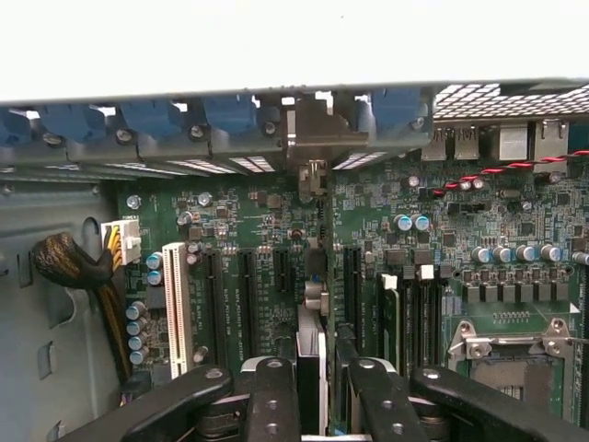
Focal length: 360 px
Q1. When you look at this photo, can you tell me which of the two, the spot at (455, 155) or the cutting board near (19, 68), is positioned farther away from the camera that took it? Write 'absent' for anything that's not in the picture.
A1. absent

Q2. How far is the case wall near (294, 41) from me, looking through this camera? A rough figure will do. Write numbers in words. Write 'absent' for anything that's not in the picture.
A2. fifty-eight millimetres

